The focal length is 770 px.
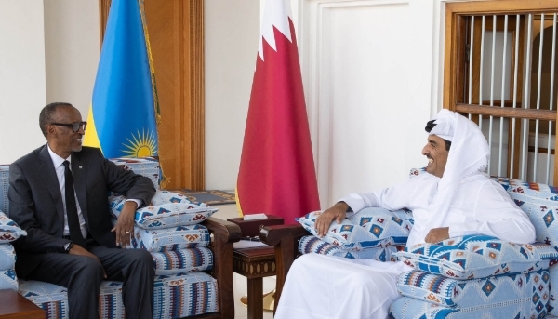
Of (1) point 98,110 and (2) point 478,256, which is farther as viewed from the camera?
(1) point 98,110

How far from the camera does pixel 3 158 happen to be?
682cm

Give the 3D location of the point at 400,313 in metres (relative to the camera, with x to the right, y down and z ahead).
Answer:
(0.46, 0.58, 2.92)

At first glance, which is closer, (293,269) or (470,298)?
(470,298)

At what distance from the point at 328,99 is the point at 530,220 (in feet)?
6.24

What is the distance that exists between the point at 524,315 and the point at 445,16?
171 centimetres

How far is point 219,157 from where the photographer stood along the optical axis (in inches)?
334

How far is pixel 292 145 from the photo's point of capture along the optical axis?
14.9 feet

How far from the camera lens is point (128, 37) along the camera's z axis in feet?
15.5

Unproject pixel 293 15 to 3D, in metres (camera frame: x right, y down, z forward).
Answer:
(0.09, -0.91, 4.85)

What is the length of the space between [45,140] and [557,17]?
460 centimetres

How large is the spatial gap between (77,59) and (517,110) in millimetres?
4745

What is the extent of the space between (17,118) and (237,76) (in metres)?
2.52

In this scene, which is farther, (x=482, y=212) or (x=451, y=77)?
(x=451, y=77)

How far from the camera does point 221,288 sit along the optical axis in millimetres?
3697

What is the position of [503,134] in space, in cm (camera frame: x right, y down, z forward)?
(119, -13, 409)

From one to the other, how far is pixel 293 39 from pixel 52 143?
1628mm

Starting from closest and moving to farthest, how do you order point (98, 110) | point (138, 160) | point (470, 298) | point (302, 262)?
1. point (470, 298)
2. point (302, 262)
3. point (138, 160)
4. point (98, 110)

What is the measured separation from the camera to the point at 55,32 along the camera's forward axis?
7.18 metres

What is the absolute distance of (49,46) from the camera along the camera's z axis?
7172 millimetres

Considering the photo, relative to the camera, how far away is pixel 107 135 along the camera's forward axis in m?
4.73

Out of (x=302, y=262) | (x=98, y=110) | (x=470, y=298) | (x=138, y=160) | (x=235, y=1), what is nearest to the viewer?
(x=470, y=298)

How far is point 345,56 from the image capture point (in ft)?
15.5
